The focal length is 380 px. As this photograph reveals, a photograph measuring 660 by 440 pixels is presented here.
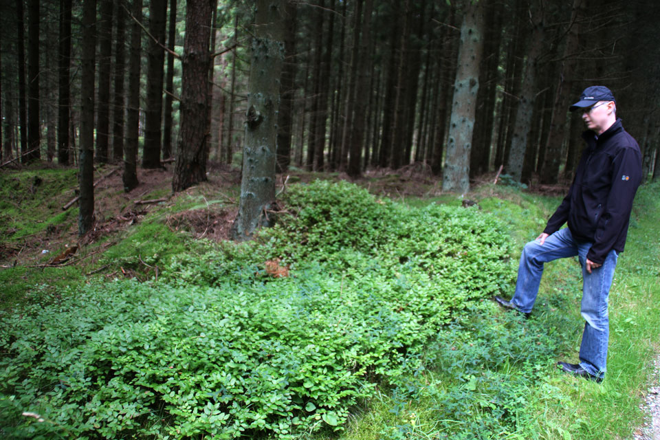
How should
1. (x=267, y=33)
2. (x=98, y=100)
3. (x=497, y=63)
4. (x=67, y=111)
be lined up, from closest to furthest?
(x=267, y=33) → (x=98, y=100) → (x=67, y=111) → (x=497, y=63)

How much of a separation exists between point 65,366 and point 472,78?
32.6 ft

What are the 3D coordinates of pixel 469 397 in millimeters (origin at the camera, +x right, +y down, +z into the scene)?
(1167, 1476, 3143)

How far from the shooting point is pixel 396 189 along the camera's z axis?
37.4 feet

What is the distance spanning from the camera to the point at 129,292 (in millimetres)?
4355

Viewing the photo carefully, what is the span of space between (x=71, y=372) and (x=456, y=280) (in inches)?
172

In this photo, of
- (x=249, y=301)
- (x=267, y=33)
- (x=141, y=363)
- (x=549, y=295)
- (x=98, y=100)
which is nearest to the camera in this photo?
(x=141, y=363)

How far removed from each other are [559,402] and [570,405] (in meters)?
0.08

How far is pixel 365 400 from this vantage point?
11.0 ft

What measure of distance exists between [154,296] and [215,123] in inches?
940

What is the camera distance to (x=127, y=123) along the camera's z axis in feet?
34.1

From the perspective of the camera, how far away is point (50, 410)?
2369 mm

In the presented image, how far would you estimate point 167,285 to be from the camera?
4852 millimetres

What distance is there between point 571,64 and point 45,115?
24.2 m

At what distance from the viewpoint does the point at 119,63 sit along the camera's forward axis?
13.1 m

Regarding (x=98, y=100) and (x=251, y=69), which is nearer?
(x=251, y=69)

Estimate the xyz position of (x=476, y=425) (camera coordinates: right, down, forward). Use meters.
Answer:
(1.11, 1.57, 2.87)

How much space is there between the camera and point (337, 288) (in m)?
4.50

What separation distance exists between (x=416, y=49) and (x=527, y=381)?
16.7 m

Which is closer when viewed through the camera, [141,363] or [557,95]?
[141,363]

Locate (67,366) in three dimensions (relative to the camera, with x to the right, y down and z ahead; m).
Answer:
(-2.05, 1.15, 2.94)

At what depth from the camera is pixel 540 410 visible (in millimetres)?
3115

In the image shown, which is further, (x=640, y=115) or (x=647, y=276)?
(x=640, y=115)
